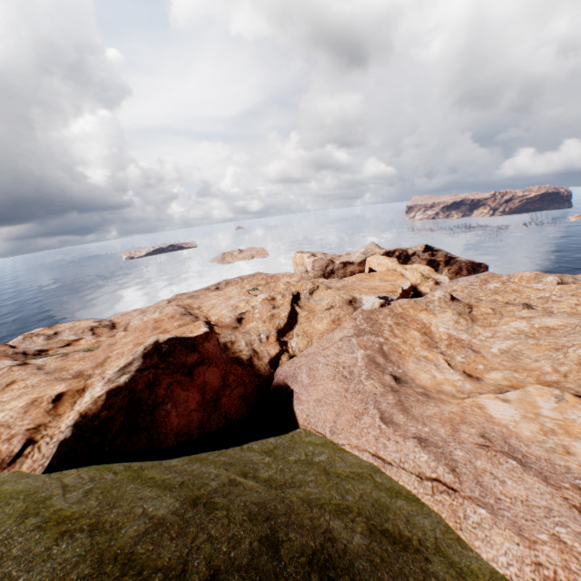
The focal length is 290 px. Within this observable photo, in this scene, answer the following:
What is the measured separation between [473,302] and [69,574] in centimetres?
4488

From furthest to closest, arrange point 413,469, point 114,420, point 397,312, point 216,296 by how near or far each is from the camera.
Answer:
1. point 216,296
2. point 397,312
3. point 413,469
4. point 114,420

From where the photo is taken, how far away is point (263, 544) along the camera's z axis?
9.50 metres

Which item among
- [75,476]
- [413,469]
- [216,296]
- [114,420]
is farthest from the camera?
[216,296]

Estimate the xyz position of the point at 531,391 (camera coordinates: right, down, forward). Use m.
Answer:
(16.62, 6.98, 20.03)

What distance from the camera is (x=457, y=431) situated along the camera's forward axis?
17.6 metres

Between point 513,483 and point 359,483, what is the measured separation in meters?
7.33

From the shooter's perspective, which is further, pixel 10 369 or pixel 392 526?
pixel 10 369

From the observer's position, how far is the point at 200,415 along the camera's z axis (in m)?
20.4

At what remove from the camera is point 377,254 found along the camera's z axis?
7744 cm

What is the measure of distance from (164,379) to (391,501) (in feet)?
48.8

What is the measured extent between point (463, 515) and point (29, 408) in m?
21.4

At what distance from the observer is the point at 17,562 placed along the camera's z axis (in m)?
6.69

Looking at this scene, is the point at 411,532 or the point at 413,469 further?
the point at 413,469

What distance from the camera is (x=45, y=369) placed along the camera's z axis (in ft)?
67.8

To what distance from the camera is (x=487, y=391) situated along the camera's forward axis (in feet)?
73.5

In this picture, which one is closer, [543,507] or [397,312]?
[543,507]

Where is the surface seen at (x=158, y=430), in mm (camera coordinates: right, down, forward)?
(-7573, 8042, 16656)

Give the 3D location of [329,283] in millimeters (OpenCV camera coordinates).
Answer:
(7765, -1370, 58469)

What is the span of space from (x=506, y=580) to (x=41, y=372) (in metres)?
27.4

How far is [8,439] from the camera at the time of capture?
42.0 ft

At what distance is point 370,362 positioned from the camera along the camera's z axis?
25719mm

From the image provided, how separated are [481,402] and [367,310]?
17690 mm
